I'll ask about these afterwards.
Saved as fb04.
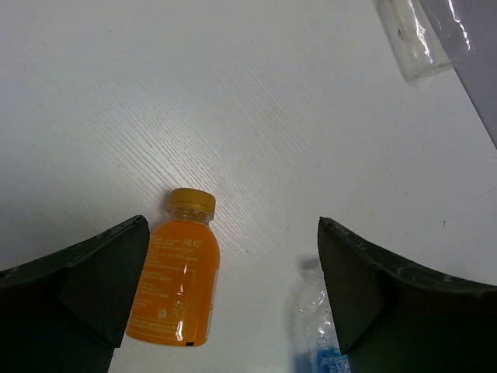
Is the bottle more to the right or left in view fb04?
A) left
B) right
A) left
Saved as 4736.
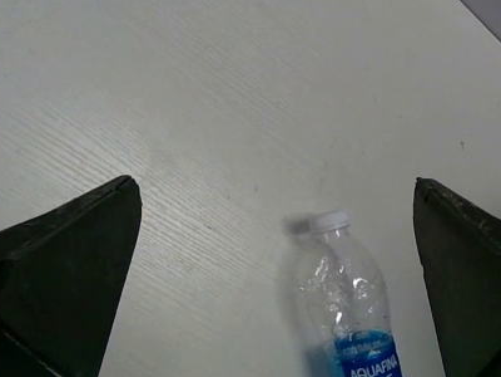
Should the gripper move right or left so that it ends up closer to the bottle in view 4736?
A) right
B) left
A) right
